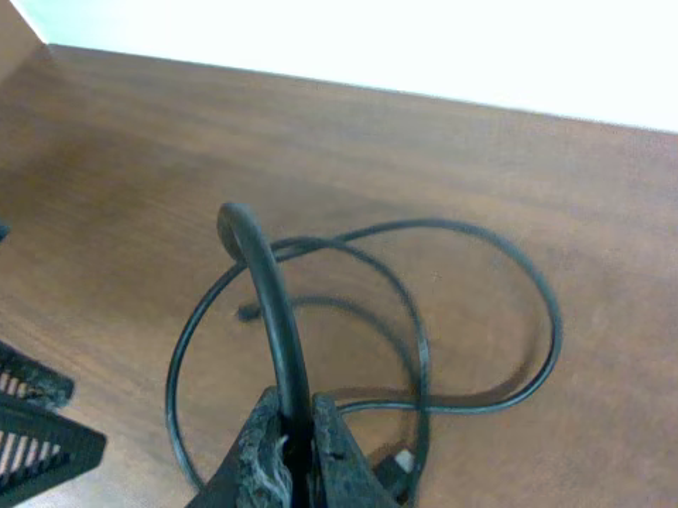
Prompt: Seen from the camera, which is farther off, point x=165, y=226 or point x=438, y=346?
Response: Point x=165, y=226

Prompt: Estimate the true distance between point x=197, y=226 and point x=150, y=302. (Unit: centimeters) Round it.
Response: 9 cm

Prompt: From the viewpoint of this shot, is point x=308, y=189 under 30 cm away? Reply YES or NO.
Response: NO

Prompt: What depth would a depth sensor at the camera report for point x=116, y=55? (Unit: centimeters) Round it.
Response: 71 cm

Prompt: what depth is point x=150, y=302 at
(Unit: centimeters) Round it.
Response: 41 cm

